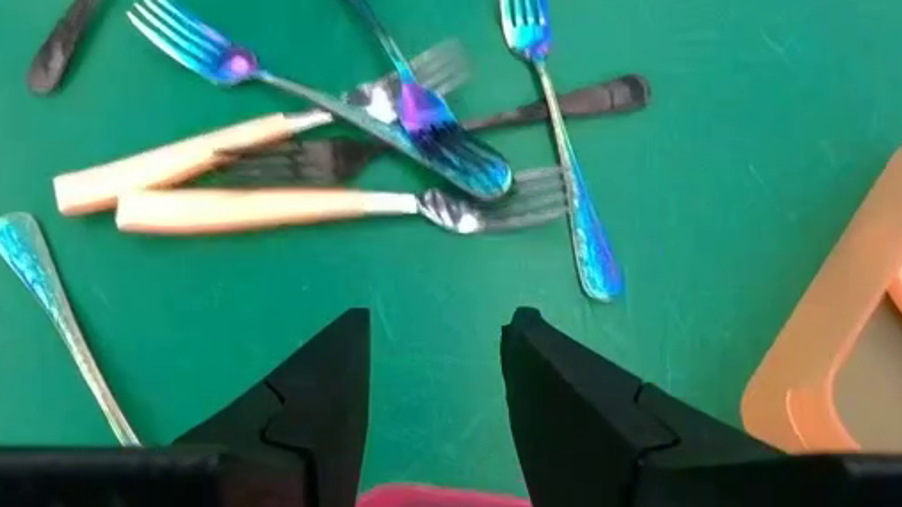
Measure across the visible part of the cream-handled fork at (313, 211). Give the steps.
Real size ≈ 20.0 cm
Opposite edges: (116, 223), (564, 197)
Size in pixels = √((564 − 116)² + (223 − 197)²) = 449 px
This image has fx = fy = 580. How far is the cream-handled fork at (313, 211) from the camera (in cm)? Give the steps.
Distance = focal length × real size / size in pixels = 580 × 20.0 / 449 = 25.8 cm
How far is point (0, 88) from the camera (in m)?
0.301
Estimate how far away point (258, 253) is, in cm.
26.1
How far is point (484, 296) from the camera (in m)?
0.249
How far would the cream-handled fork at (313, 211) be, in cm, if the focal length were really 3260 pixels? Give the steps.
Distance = focal length × real size / size in pixels = 3260 × 20.0 / 449 = 145.2 cm
